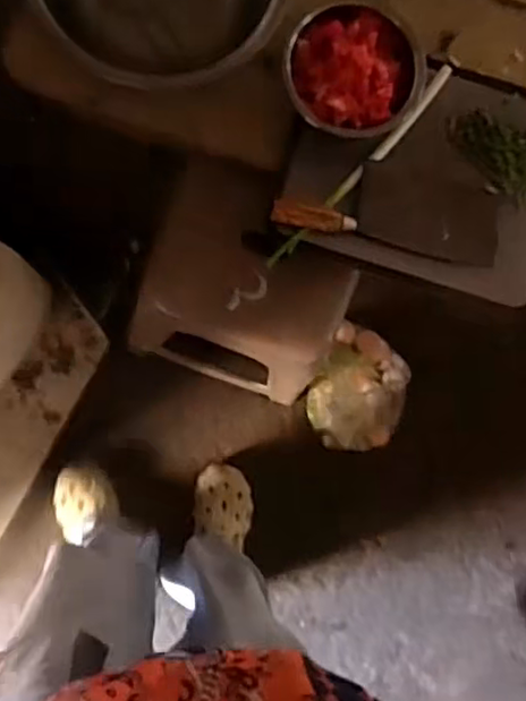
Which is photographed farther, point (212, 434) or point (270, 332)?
point (212, 434)

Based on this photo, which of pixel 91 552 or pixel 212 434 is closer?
pixel 91 552

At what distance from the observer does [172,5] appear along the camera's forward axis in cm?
89.8

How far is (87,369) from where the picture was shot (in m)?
1.355

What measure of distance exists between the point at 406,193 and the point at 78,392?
73.7cm

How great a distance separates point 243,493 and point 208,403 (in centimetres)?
18.8

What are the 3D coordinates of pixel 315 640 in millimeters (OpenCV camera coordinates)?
(99, 550, 1386)

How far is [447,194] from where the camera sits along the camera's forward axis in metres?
0.931

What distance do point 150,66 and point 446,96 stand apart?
0.388 meters

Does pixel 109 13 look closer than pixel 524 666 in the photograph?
Yes

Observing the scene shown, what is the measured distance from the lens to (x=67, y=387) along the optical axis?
4.408 feet

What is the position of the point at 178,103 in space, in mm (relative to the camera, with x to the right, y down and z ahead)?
(-109, -320, 920)

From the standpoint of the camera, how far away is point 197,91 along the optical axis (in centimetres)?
92.2

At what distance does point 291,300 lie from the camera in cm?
101.3

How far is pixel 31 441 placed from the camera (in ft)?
4.362

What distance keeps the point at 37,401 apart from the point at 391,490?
72.8 cm

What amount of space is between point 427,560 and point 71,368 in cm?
78.3

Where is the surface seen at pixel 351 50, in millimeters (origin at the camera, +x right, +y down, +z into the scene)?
(106, -359, 859)

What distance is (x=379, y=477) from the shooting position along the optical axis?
1495 millimetres

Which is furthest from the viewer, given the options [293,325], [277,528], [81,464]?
[277,528]

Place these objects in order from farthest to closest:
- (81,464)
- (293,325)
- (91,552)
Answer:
(81,464), (293,325), (91,552)

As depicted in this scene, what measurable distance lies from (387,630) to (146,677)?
1.087 metres

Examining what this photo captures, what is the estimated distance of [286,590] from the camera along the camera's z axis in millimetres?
1413
